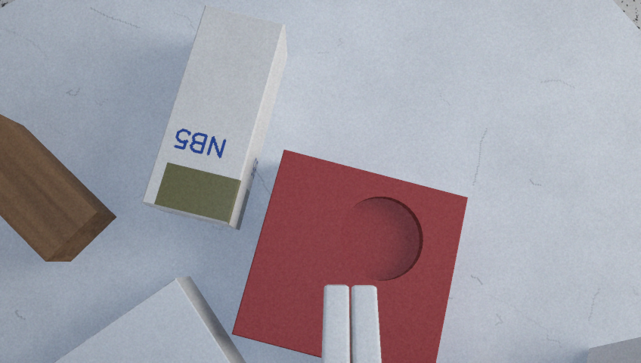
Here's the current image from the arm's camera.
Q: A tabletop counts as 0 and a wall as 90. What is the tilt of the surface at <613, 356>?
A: 90°
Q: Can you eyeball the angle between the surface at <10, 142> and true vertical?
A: 90°
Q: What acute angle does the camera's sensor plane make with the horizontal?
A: 11°
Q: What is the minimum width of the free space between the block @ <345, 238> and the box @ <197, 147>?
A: 1.1 cm
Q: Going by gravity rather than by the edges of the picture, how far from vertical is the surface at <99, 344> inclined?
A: 90°
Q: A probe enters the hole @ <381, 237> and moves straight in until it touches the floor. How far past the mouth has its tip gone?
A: 0.5 cm
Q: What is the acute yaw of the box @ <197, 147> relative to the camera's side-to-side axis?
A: 76°
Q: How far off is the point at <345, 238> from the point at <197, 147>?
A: 6.9 cm
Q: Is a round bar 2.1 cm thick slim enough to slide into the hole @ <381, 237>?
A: yes
